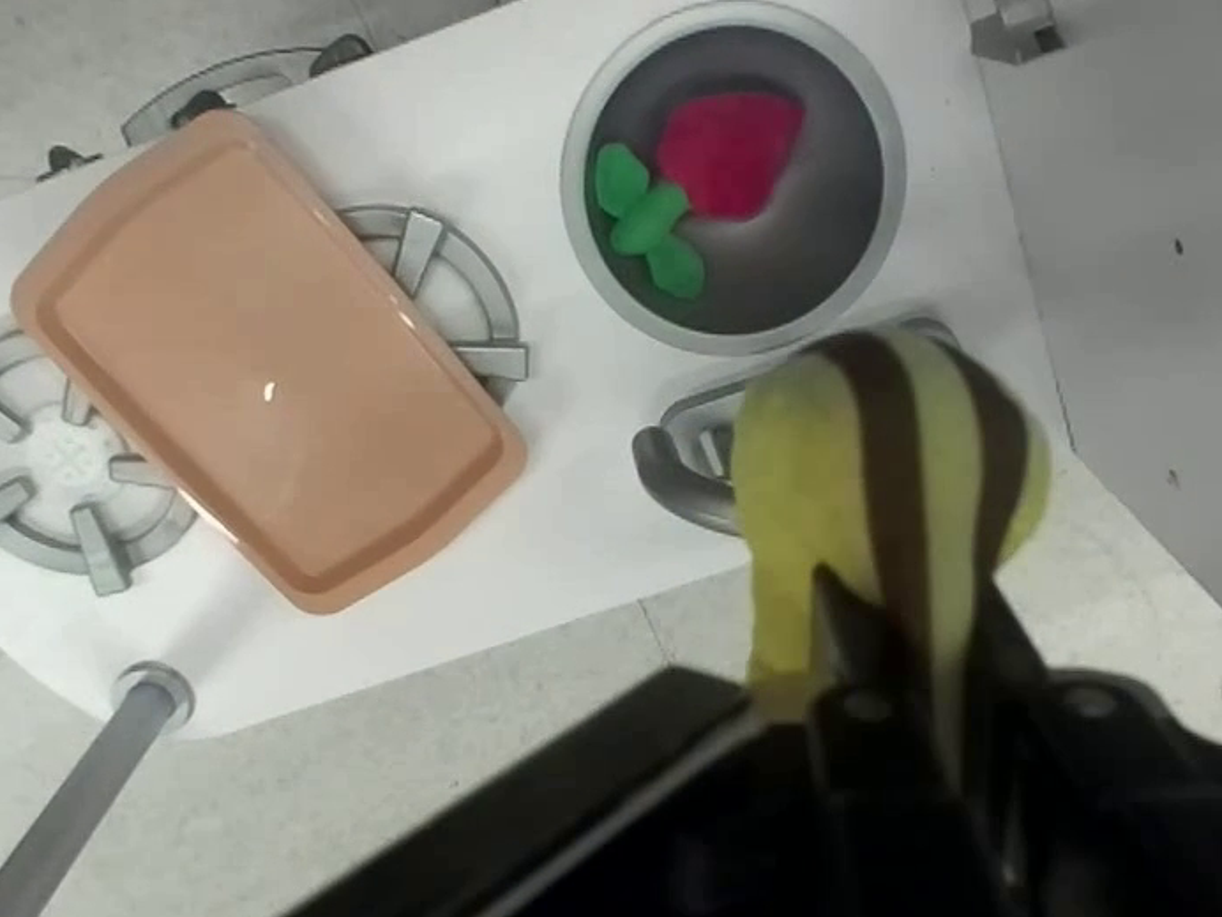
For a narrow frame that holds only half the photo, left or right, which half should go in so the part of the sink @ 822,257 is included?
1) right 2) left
1
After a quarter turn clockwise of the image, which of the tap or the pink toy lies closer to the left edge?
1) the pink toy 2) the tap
2
